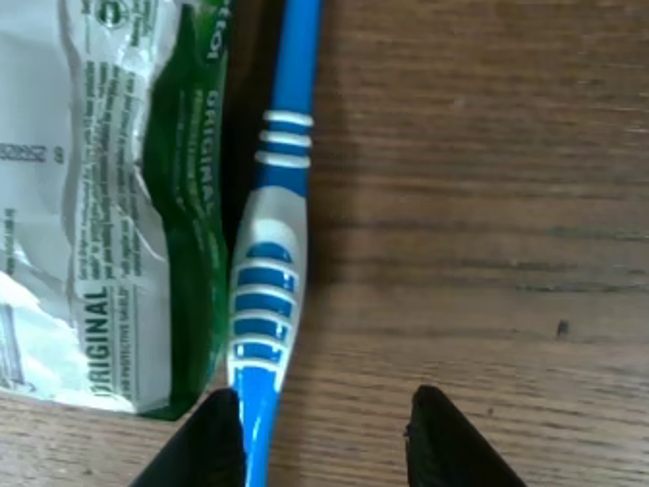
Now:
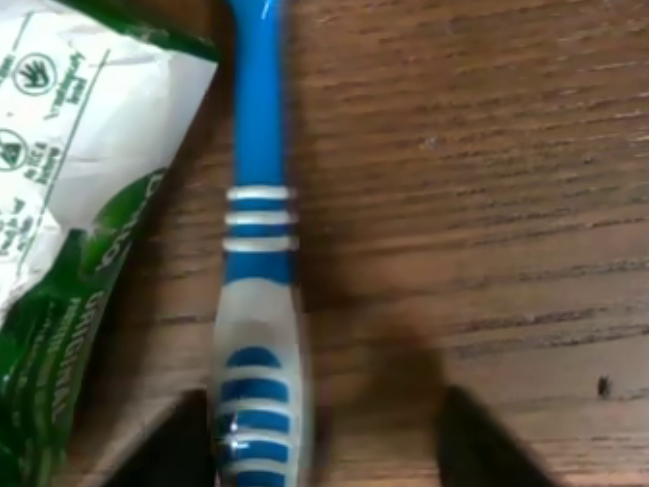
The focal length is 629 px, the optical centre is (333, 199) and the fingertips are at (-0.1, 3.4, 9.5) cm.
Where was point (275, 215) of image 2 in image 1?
[301, 138]
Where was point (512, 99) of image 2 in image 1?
[535, 79]
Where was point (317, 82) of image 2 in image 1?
[372, 36]
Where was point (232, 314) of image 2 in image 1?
[256, 214]
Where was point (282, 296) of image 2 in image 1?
[299, 206]
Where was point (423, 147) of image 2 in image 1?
[453, 107]
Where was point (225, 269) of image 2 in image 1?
[254, 176]
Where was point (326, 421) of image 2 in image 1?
[325, 320]
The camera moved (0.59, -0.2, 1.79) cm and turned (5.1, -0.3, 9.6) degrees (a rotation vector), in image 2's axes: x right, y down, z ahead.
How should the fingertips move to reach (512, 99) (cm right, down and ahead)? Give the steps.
Match in image 1: (535, 79)
Lens distortion: small
Without the rotation = (535, 79) rotated by (-5.1, 0.3, -9.6) degrees = (518, 104)
Parallax in x = 518 - 512 = 6 px, too small to triangulate
Estimated depth ≈ 9.0 cm
Right of the camera = (x - centre x) × depth / focal length = (512 - 333) × 9.0 / 629 = 2.6 cm
Down from the camera = (y - centre y) × depth / focal length = (99 - 199) × 9.0 / 629 = -1.4 cm
From the fingertips = (right, down, depth) - fingertips = (2.6, -1.4, 9.0) - (-0.1, 3.4, 9.5) = (2.7, -4.8, -0.5) cm
Would the fingertips close on that exact spot? no
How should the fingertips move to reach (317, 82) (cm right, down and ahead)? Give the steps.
Match in image 1: (372, 36)
Lens distortion: small
Without the rotation = (372, 36) rotated by (-5.1, 0.3, -9.6) degrees = (352, 90)
Parallax in x = 352 - 317 = 35 px
Pixels from centre = 352 - 333 = 19 px
Depth = (focal length × move right - pixels from centre × move ahead) / parallax = (629 × 0.59 - 19 × 1.79) / 35 = (371.11 - 34.01) / 35 = 337.1 / 35 = 9.6 cm
Right of the camera = (x - centre x) × depth / focal length = (317 - 333) × 9.6 / 629 = -0.2 cm
Down from the camera = (y - centre y) × depth / focal length = (82 - 199) × 9.6 / 629 = -1.8 cm
From the fingertips = (right, down, depth) - fingertips = (-0.2, -1.8, 9.6) - (-0.1, 3.4, 9.5) = (-0.1, -5.2, 0.1) cm
Would the fingertips close on that exact spot? no
